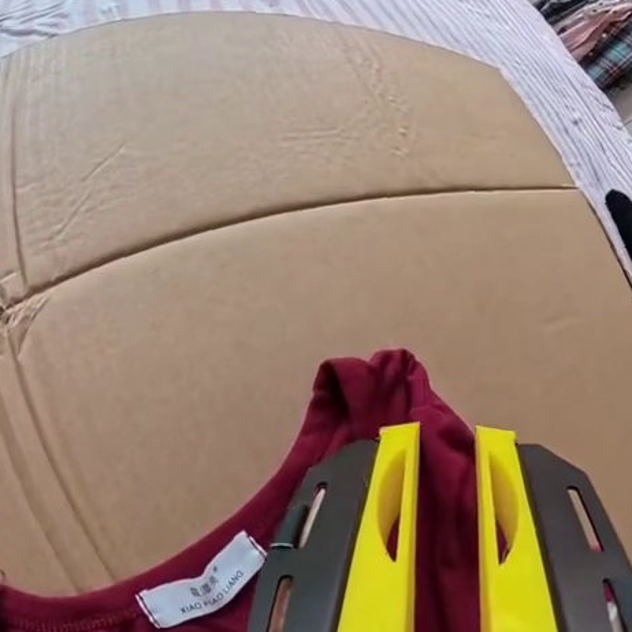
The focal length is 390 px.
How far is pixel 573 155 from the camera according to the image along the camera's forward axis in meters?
0.642

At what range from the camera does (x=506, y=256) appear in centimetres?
38.1

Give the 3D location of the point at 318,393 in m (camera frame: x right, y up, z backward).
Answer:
(0.001, -0.046, -0.235)

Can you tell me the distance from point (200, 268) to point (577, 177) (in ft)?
2.236

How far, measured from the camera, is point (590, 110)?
847 mm

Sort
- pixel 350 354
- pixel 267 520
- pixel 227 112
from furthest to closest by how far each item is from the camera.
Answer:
pixel 227 112 > pixel 350 354 > pixel 267 520

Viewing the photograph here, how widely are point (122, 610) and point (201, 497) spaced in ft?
0.250

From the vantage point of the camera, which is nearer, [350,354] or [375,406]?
[375,406]

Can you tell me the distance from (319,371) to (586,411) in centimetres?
31.0

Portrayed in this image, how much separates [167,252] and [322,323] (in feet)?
0.371

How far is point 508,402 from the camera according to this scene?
0.300 meters

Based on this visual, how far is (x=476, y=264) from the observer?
355mm

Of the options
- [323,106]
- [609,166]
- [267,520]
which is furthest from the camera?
[609,166]

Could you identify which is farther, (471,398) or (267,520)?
(471,398)

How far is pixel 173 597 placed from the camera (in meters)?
0.161

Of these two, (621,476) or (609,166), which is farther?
(609,166)

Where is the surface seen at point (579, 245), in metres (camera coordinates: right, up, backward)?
(0.356, 0.122, -0.465)

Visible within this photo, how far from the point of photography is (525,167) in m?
0.486

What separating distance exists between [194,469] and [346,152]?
0.936 feet

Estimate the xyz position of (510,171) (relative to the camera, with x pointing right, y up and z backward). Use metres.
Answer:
(0.238, 0.204, -0.461)

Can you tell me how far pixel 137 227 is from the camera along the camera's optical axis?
0.253 metres

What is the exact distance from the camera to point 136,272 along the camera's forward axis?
0.241m

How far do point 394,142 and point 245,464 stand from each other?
329 mm
